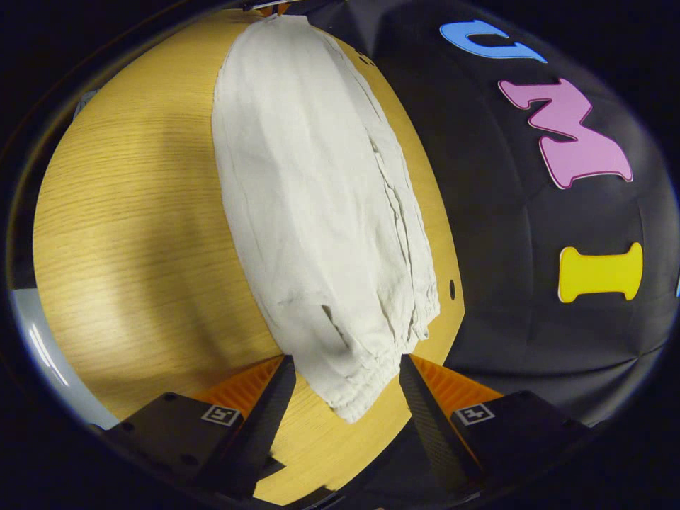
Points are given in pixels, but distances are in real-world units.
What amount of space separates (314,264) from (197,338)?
0.100 meters

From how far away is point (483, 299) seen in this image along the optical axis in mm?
622

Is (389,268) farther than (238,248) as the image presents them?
Yes

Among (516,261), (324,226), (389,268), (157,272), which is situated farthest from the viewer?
(516,261)

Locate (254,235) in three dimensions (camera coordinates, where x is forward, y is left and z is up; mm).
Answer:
(140, 56, 15)

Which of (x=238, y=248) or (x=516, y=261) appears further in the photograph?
(x=516, y=261)

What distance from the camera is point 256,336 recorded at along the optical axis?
130 millimetres

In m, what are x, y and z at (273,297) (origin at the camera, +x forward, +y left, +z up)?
(0.143, 0.044, -0.031)

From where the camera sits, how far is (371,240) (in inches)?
9.35

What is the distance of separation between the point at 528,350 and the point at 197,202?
2.877ft

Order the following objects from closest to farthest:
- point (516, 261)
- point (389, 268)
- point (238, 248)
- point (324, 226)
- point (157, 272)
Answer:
point (157, 272) < point (238, 248) < point (324, 226) < point (389, 268) < point (516, 261)

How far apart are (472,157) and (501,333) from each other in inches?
25.22

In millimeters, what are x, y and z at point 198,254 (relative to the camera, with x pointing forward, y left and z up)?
(111, 80, 1)

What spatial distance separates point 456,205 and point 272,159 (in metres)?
0.614

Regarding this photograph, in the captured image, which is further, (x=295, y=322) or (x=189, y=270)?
(x=295, y=322)

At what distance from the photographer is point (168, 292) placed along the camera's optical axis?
0.094 metres

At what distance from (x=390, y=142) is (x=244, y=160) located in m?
0.311

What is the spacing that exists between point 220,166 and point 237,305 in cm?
10.3

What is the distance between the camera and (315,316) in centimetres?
16.1

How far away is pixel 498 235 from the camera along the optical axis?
533mm

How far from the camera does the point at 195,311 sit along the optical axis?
103 millimetres

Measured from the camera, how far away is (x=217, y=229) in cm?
12.2

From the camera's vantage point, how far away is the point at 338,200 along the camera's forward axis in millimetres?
203
